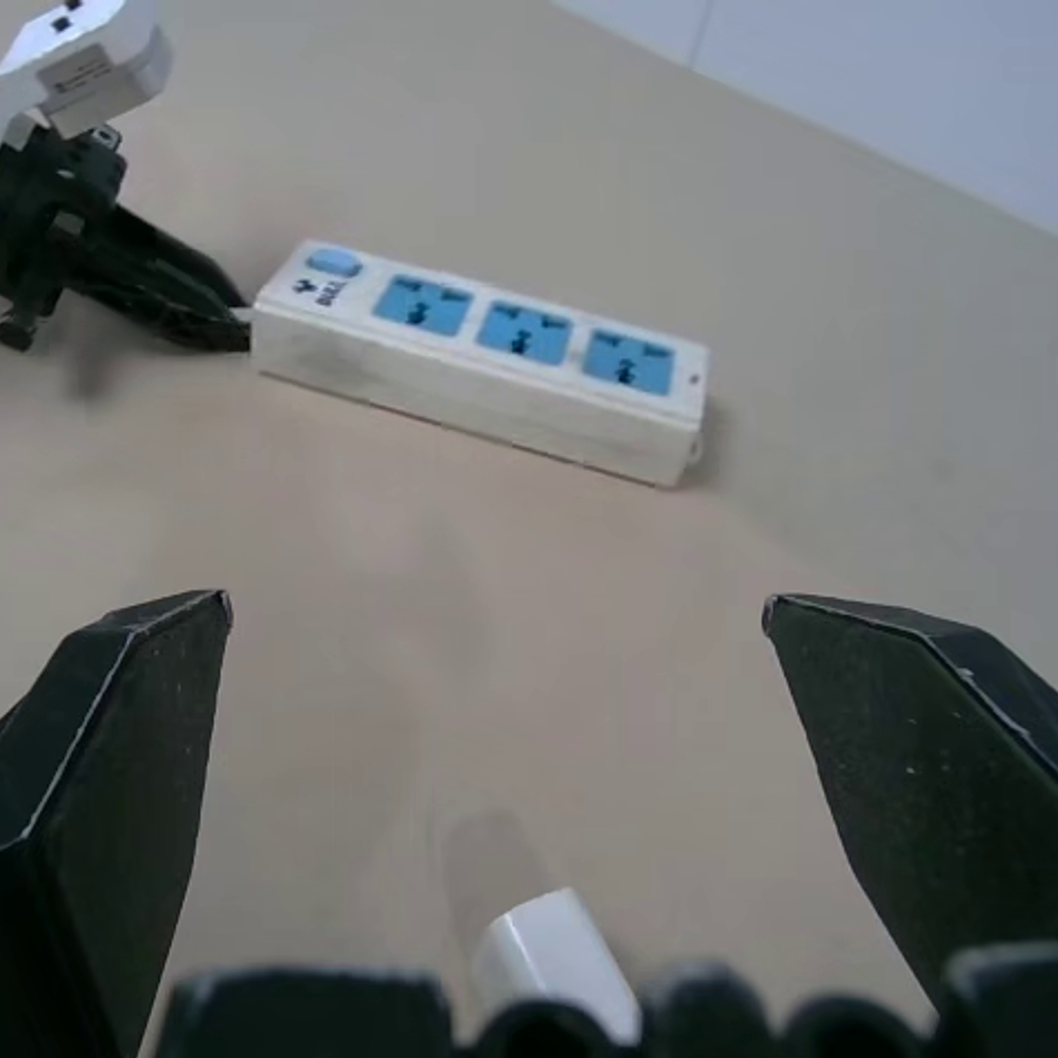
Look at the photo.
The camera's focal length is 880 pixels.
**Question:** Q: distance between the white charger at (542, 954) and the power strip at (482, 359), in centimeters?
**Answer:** 21.5 cm

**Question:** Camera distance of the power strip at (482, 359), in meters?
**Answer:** 0.334 m

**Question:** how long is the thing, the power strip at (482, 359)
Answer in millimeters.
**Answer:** 177 mm

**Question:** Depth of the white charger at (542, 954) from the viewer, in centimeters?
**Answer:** 18.6 cm

